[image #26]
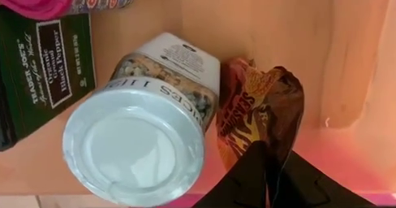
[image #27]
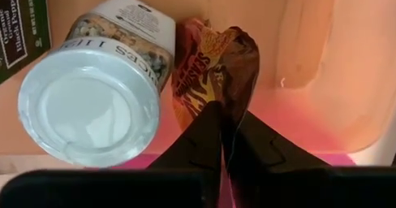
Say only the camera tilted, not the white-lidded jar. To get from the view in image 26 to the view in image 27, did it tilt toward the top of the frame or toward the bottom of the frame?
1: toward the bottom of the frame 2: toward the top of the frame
1
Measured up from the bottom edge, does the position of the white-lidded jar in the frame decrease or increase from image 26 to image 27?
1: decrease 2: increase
2
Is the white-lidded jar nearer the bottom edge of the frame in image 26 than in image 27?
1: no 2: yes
2
